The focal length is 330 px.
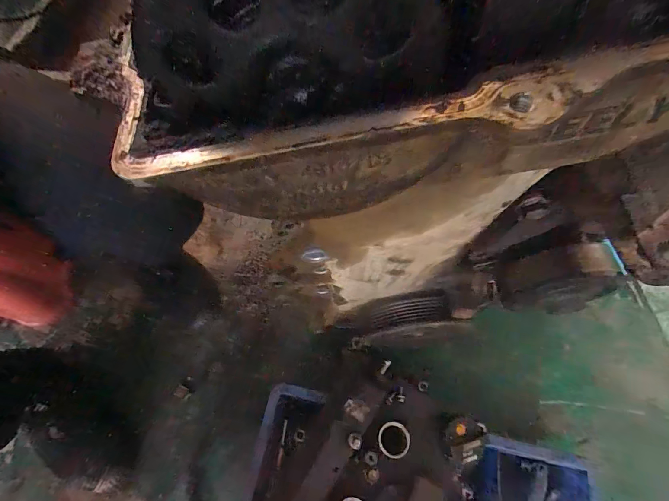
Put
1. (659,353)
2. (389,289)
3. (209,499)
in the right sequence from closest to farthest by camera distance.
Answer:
(389,289) < (209,499) < (659,353)

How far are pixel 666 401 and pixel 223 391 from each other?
28.88 inches

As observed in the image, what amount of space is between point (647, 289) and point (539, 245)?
560 mm

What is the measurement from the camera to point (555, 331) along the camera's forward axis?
1.940 ft

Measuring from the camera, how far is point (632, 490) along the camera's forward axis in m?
0.494

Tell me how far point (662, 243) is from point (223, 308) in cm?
58.0

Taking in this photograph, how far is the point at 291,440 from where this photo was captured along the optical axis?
1.710ft

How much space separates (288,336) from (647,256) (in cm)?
51.3

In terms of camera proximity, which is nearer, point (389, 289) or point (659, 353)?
point (389, 289)

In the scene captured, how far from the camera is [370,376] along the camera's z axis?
21.78 inches

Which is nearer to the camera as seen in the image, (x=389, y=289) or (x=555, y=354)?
(x=389, y=289)

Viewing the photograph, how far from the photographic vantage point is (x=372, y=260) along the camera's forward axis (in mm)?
275

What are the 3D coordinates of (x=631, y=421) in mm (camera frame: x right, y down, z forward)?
(478, 277, 538)

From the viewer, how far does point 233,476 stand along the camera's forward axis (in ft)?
1.620

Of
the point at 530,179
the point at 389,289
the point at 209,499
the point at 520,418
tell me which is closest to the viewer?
the point at 530,179

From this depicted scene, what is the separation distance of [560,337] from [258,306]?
1.765 ft

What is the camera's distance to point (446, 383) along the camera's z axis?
0.545 meters

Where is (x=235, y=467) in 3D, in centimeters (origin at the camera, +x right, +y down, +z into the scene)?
(-14.9, 32.5, 50.0)

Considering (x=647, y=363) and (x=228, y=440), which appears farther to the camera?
(x=647, y=363)

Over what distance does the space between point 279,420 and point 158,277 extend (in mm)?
326

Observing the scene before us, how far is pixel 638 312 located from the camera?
24.07 inches

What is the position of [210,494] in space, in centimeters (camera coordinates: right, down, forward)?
(-17.7, 35.1, 48.0)

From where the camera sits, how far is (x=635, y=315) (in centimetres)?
61.0
